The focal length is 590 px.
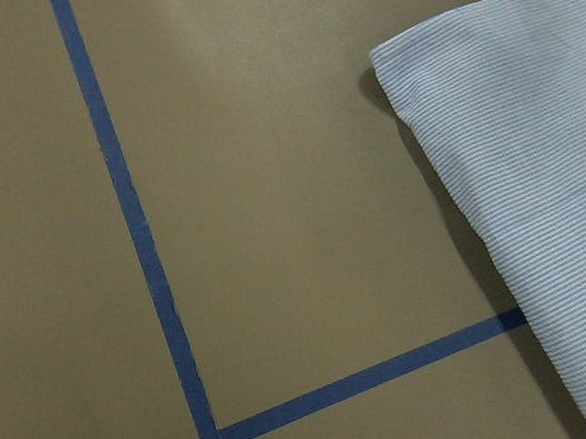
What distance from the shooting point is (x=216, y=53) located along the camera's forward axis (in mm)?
345

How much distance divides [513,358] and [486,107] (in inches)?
5.96

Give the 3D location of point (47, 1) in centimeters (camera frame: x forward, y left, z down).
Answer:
(33.7, 13.9, -12.3)

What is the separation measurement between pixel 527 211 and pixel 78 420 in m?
0.261

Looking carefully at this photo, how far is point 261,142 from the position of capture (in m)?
0.331

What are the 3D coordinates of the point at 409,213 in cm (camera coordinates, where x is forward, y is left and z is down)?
(33.3, -6.5, -0.3)

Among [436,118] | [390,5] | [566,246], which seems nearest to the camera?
[566,246]

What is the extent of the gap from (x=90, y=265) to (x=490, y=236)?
21.3 centimetres

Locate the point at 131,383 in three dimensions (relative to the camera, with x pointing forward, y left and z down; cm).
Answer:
(27.7, 7.7, 7.8)

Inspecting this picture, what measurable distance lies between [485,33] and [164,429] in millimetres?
303

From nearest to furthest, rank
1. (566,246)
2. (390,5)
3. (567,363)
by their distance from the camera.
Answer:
(567,363) < (566,246) < (390,5)

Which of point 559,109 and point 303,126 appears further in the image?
point 559,109

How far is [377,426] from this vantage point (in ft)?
0.954

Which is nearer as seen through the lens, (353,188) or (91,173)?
(91,173)

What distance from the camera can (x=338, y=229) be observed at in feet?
1.057

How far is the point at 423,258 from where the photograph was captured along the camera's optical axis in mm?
326

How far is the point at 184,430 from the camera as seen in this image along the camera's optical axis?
0.900 ft

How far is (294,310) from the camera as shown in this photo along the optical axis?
30.3 centimetres

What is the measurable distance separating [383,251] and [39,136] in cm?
19.3

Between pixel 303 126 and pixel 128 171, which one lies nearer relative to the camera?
pixel 128 171

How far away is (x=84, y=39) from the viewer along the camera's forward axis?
1.095 feet

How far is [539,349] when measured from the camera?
0.321 metres

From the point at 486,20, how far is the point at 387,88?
0.300ft
